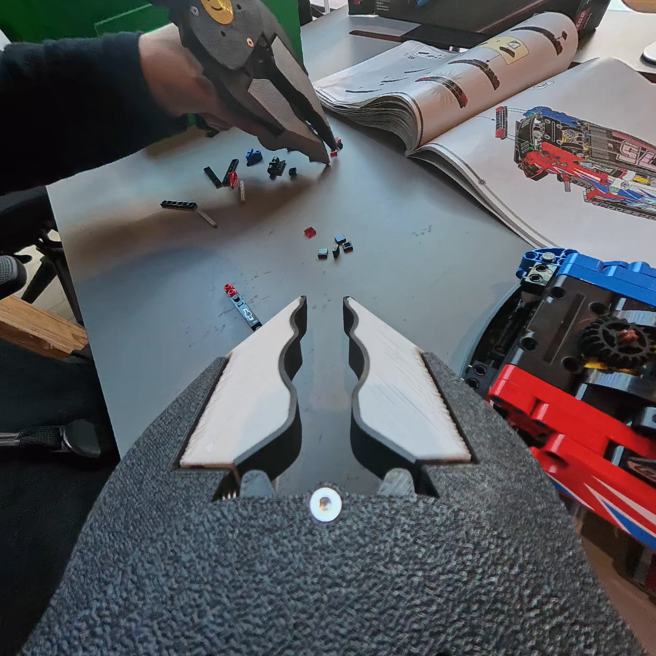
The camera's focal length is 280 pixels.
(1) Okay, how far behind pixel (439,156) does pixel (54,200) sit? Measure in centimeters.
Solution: Approximately 11.8 cm
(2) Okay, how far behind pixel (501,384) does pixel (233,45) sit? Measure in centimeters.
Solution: Approximately 10.7 cm
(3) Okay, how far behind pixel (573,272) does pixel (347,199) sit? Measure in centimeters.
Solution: Approximately 14.1 cm
